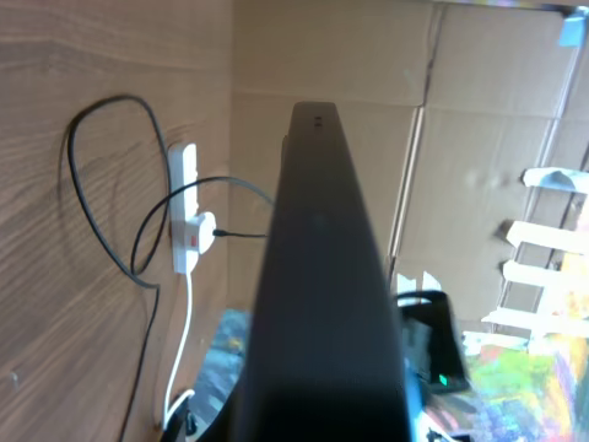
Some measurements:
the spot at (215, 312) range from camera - 0.948 meters.
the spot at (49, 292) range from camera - 0.320 meters.
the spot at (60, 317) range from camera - 0.338 meters.
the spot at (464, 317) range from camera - 1.081 meters.
